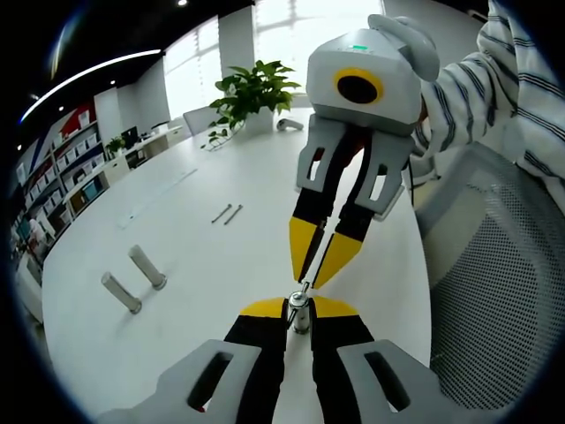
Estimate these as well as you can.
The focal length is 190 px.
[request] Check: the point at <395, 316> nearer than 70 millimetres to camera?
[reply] no
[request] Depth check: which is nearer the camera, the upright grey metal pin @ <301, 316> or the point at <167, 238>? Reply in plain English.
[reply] I'd say the upright grey metal pin @ <301, 316>.
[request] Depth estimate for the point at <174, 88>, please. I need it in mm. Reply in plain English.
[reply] About 2563 millimetres from the camera.
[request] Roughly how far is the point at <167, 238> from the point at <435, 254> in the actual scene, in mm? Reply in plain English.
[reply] roughly 452 millimetres
